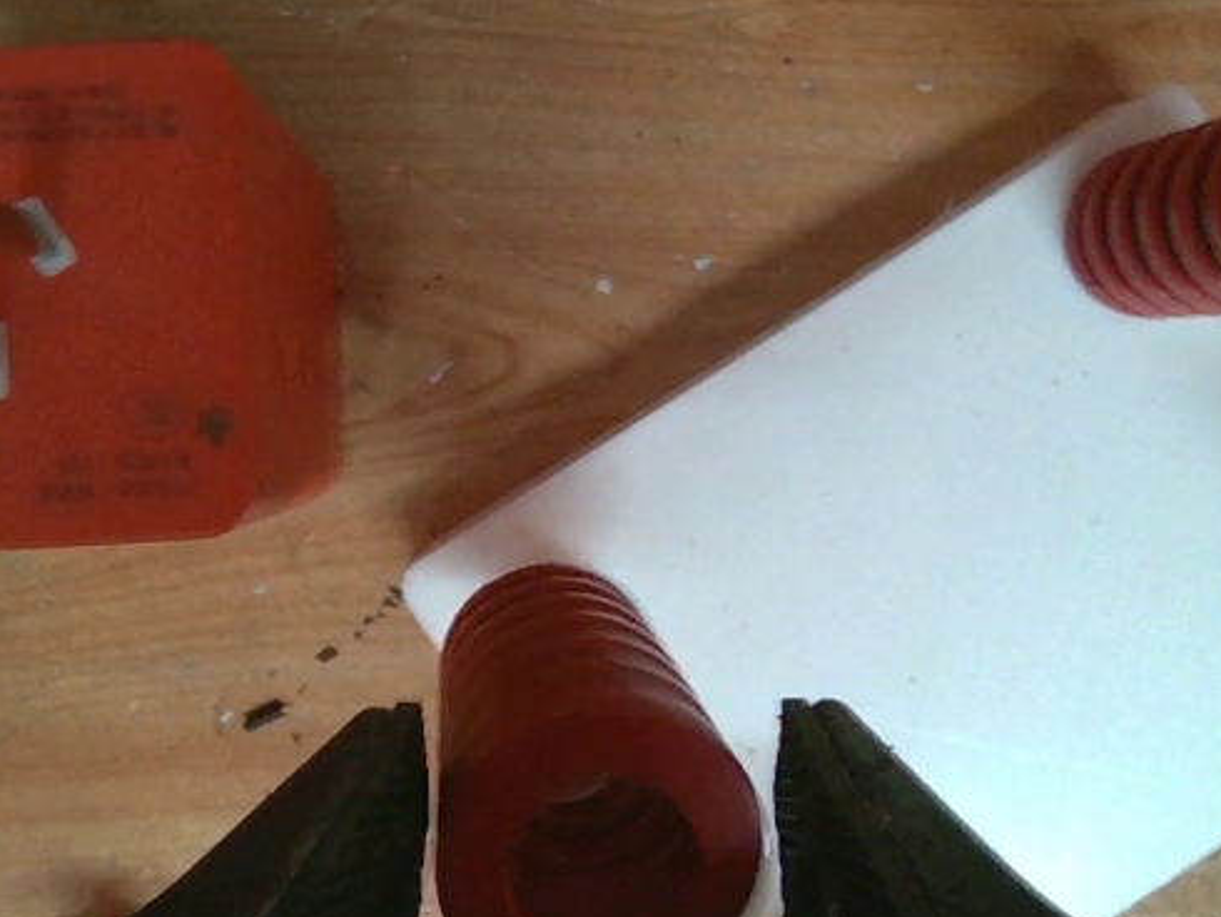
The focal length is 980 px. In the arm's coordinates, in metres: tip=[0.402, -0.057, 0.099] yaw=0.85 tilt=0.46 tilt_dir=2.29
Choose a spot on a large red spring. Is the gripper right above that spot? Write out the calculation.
Large red spring: pixel (599, 853)
Going straight down, the gripper lands at: (597, 747)
Offset right in the image: about 0.001 m
Offset up in the image: about -0.010 m
Image right, in the arm's axes = (cos(yaw), sin(yaw)) = (cos(0.85), sin(0.85)) = (0.660, 0.751)
Image up, in the arm's axes = (-sin(yaw), cos(yaw)) = (-0.751, 0.660)
Move = offset right * image right + offset up * image up = 0.001 * (0.660, 0.751) + (-0.010) * (-0.751, 0.660) = (0.008, -0.006) m
Goal = tip + move = (0.402, -0.057) + (0.008, -0.006) = (0.410, -0.063) m
Distance to move = sqrt(0.008^2 + (-0.006)^2) = 0.010 m
Lined up (within 0.02 m)? 0.010 < 0.02, so yes
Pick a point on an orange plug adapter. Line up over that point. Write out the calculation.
Orange plug adapter: pixel (56, 257)
Going straight down, the gripper lands at: (597, 747)
Offset right in the image: about -0.063 m
Offset up in the image: about 0.052 m
Image right, in the arm's axes = (cos(yaw), sin(yaw)) = (cos(0.85), sin(0.85)) = (0.660, 0.751)
Image up, in the arm's axes = (-sin(yaw), cos(yaw)) = (-0.751, 0.660)
Move = offset right * image right + offset up * image up = -0.063 * (0.660, 0.751) + 0.052 * (-0.751, 0.660) = (-0.081, -0.013) m
Goal = tip + move = (0.402, -0.057) + (-0.081, -0.013) = (0.321, -0.070) m
Distance to move = sqrt((-0.081)^2 + (-0.013)^2) = 0.082 m
Lined up before moving (within 0.02 m)? 0.082 >= 0.02, so no
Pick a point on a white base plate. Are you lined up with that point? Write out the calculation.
White base plate: pixel (1047, 529)
Going straight down, the gripper lands at: (597, 747)
Offset right in the image: about 0.082 m
Offset up in the image: about 0.013 m
Image right, in the arm's axes = (cos(yaw), sin(yaw)) = (cos(0.85), sin(0.85)) = (0.660, 0.751)
Image up, in the arm's axes = (-sin(yaw), cos(yaw)) = (-0.751, 0.660)
Move = offset right * image right + offset up * image up = 0.082 * (0.660, 0.751) + 0.013 * (-0.751, 0.660) = (0.044, 0.070) m
Goal = tip + move = (0.402, -0.057) + (0.044, 0.070) = (0.446, 0.013) m
Distance to move = sqrt(0.044^2 + 0.070^2) = 0.083 m
Lined up (within 0.02 m)? 0.083 >= 0.02, so no
